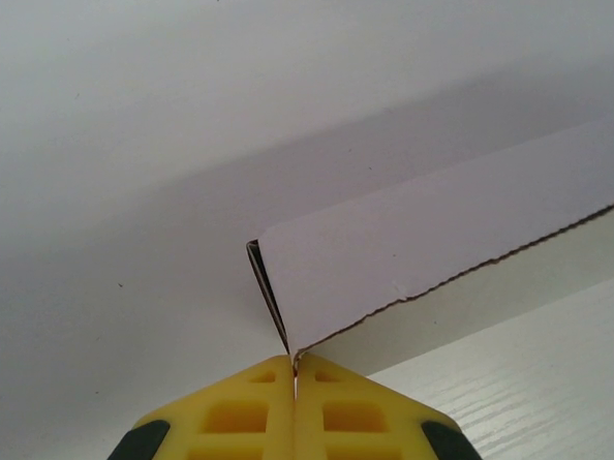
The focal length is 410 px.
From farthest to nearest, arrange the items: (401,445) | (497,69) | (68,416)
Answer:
(497,69) > (68,416) > (401,445)

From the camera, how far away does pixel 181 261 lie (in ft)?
0.62

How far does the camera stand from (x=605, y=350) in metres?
0.20

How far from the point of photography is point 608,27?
0.767ft

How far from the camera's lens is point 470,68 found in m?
0.22

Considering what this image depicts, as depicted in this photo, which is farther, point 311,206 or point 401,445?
point 311,206

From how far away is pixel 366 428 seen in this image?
7.3 centimetres

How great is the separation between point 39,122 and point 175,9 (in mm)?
90

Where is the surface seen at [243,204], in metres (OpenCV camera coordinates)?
(-0.031, -0.013, 0.197)

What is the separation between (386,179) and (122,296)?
0.14 metres

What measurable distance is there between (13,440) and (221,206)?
13.6 centimetres

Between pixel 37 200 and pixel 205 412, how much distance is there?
0.17 meters

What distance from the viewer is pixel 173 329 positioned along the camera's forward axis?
0.18 meters

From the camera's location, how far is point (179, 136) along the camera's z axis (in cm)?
19.9

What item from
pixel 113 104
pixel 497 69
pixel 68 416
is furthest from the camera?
pixel 497 69

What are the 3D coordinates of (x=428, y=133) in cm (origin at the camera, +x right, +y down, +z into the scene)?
(6.3, -5.0, 21.3)

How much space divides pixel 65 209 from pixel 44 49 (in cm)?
8.4

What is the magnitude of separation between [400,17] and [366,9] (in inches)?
0.76

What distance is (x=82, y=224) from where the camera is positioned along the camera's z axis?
0.615 feet

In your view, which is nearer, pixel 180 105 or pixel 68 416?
pixel 68 416

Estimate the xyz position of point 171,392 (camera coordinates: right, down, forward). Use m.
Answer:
(-0.061, 0.073, 0.180)

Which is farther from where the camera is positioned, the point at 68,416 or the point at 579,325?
the point at 579,325

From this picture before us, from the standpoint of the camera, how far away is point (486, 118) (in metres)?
0.22
